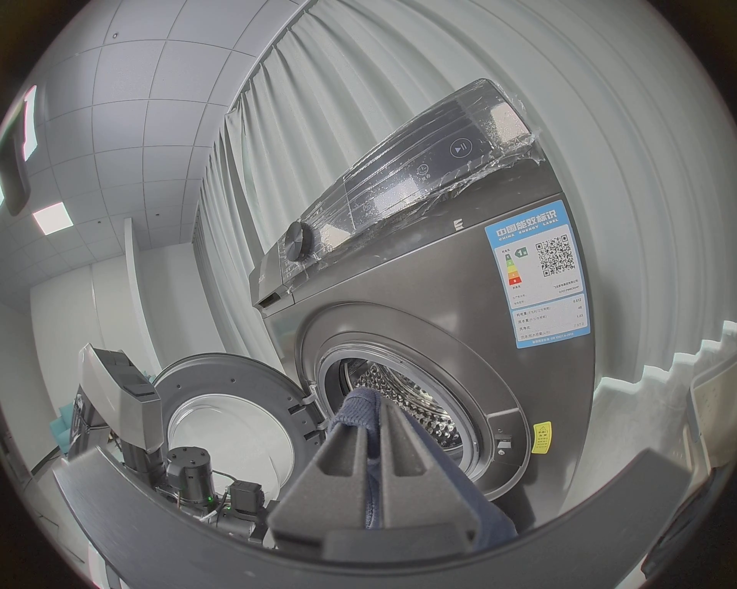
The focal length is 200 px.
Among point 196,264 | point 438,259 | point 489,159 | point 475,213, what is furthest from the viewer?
point 196,264

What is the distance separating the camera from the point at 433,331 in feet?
0.659

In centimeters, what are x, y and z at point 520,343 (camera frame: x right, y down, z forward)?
(13.3, 4.3, 14.6)

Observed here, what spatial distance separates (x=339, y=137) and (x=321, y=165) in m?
0.169

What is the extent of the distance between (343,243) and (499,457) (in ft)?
1.114

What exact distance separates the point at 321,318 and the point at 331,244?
13.4cm

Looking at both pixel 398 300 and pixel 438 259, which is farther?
pixel 398 300

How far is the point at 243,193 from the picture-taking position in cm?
141.3

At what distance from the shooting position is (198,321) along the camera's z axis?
2.818 metres

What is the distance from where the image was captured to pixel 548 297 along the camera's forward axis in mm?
125

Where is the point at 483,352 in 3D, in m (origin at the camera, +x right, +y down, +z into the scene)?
(0.109, 0.056, 0.171)

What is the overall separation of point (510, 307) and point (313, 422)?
451 mm

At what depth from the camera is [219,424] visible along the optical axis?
1.023 ft

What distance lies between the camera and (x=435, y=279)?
18.1cm

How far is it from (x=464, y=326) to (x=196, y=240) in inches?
165.96

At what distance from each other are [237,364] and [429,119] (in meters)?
0.500

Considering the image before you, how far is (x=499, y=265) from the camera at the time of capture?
14.4 centimetres

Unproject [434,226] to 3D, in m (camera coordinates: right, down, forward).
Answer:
(0.058, -0.060, 0.166)

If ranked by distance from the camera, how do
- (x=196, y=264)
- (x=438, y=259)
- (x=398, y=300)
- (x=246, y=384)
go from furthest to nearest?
(x=196, y=264) → (x=246, y=384) → (x=398, y=300) → (x=438, y=259)

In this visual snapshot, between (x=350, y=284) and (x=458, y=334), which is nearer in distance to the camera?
(x=458, y=334)

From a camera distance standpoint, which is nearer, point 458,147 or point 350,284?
point 458,147

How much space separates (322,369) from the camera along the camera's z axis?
0.360 m

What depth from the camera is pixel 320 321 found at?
0.327m
